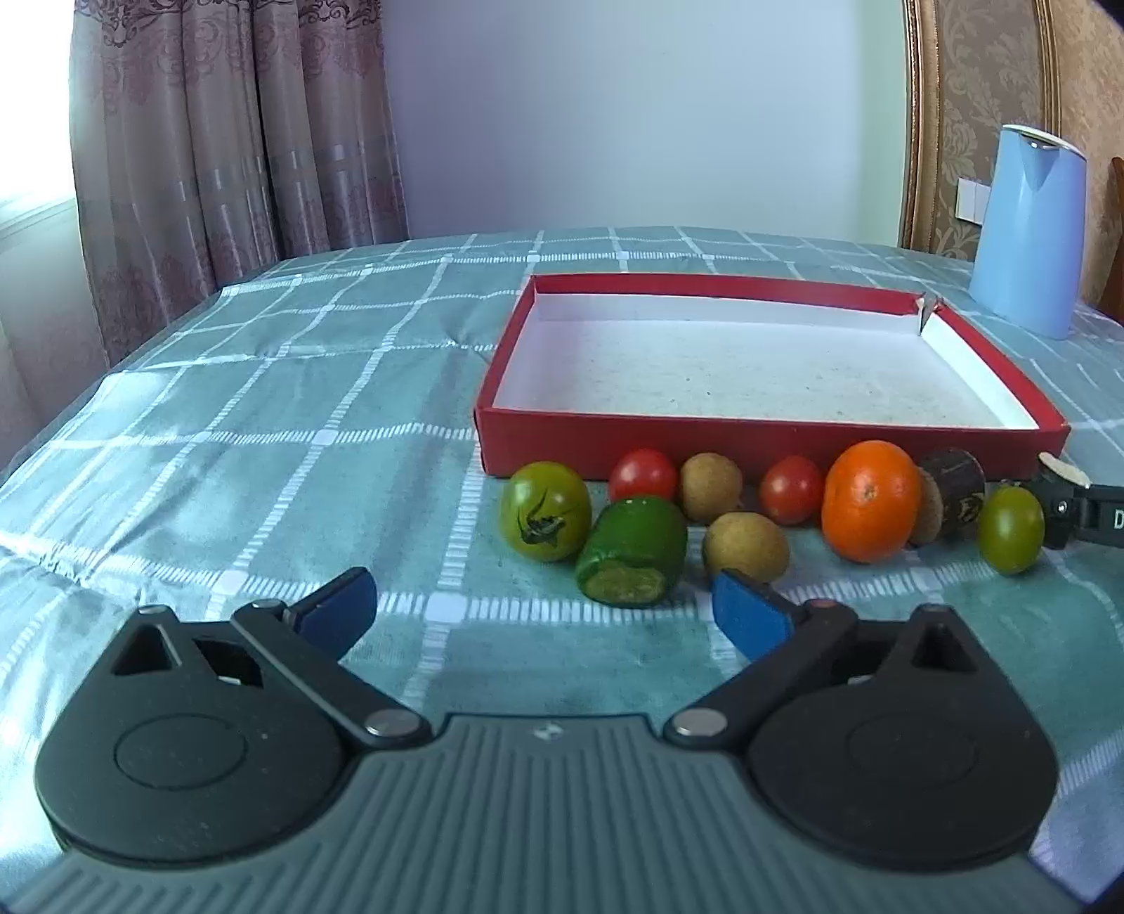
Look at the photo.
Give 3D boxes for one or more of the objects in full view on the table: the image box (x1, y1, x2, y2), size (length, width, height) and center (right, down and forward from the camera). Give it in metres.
- green cucumber piece: [576, 496, 687, 607], [0.033, 0.023, 0.027], [0.022, 0.033, 0.167] m

